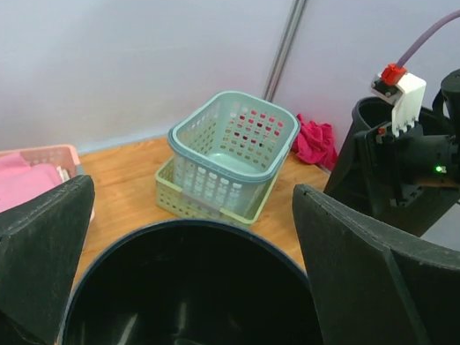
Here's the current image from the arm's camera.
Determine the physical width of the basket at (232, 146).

7.9 inches

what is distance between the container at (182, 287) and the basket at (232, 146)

19.8 inches

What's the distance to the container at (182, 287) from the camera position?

15.5 inches

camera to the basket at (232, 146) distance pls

33.8 inches

